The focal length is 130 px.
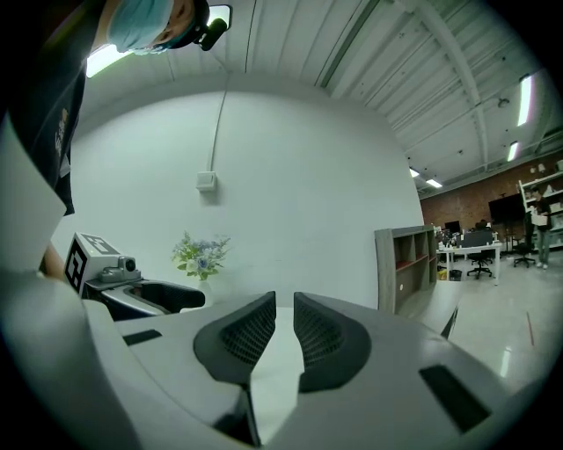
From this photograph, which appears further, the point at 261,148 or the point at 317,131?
the point at 317,131

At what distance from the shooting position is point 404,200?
1.030 metres

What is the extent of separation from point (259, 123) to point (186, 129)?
0.490 metres

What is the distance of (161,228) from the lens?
53.8 centimetres

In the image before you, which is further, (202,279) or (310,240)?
(310,240)

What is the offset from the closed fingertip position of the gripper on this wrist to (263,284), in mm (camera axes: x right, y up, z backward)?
(-91, -240, -514)

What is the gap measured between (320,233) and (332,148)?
65.2cm

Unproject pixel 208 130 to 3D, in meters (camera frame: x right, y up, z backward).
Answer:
(-0.479, 0.602, -0.674)

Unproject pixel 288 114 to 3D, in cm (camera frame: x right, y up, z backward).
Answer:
(4.2, 84.1, -84.1)

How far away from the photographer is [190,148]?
63.2 cm

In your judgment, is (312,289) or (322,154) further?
(322,154)

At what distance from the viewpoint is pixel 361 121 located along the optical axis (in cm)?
108.6

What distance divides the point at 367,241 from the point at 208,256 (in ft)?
3.057

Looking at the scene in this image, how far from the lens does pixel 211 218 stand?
2.003 ft

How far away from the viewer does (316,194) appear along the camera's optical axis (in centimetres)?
76.8

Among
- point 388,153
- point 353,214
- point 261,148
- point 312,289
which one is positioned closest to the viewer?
point 312,289

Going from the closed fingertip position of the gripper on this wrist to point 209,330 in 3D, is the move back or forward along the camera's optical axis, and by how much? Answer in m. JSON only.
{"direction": "back", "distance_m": 0.058}

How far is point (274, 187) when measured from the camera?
0.712m

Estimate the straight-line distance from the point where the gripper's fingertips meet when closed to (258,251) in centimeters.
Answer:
55.2

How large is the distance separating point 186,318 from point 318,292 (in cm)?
74.8

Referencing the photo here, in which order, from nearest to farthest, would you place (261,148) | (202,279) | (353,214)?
1. (202,279)
2. (261,148)
3. (353,214)

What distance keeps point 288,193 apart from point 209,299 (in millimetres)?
658

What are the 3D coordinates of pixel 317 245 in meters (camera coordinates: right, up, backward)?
(0.186, -0.115, -0.718)

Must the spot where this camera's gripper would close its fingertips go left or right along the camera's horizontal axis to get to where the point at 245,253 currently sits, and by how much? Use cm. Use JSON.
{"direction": "left", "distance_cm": 17.5}

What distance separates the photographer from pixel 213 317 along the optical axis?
0.061m

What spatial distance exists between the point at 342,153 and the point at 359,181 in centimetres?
25.0

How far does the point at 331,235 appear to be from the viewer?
2.463ft
